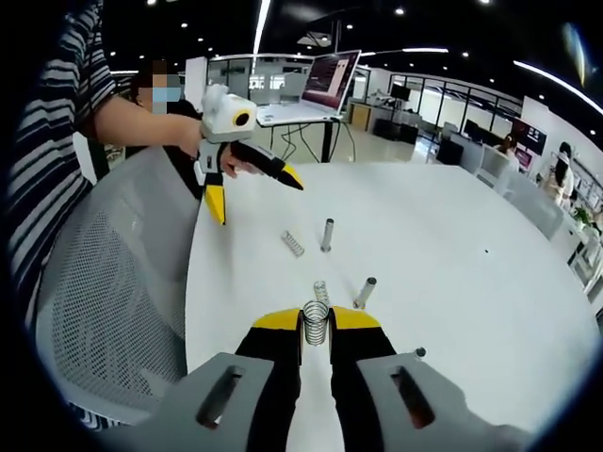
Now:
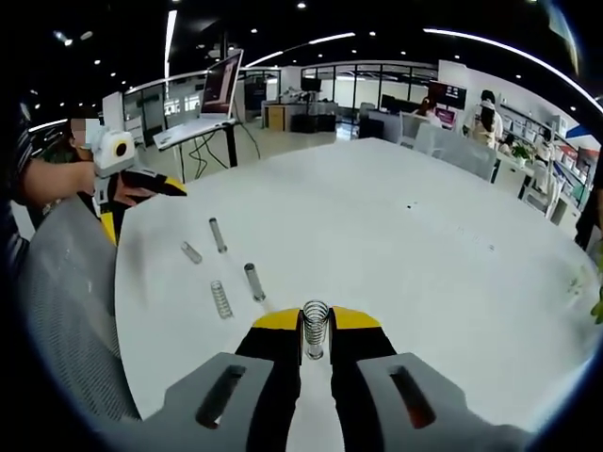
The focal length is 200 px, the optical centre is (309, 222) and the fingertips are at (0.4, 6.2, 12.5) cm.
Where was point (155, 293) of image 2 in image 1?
[243, 277]
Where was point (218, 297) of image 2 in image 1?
[318, 296]
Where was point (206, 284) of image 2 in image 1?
[307, 281]
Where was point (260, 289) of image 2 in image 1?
[366, 299]
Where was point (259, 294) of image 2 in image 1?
[361, 302]
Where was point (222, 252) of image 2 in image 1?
[325, 251]
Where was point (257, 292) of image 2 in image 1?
[360, 300]
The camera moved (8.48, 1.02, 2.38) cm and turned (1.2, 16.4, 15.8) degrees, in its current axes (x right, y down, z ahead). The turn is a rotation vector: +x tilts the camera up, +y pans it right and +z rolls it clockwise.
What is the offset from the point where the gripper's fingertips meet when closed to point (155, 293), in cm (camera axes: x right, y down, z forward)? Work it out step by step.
Same point in image 1: (243, 277)
Lens distortion: too large to triangulate
Estimated depth ~ 21.4 cm
Right of the camera ~ -22.4 cm
Down from the camera ~ 10.4 cm
From the fingertips = (right, down, depth) - fingertips = (-22.4, 10.4, 21.4) - (0.4, 6.2, 12.5) = (-22.8, 4.2, 8.9) cm
Between the fingers? no
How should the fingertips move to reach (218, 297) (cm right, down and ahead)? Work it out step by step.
Same point in image 1: (318, 296)
Lens distortion: too large to triangulate
Estimated depth ~ 22.5 cm
Right of the camera ~ -11.7 cm
Down from the camera ~ 9.6 cm
From the fingertips = (right, down, depth) - fingertips = (-11.7, 9.6, 22.5) - (0.4, 6.2, 12.5) = (-12.1, 3.4, 10.0) cm
Between the fingers? no
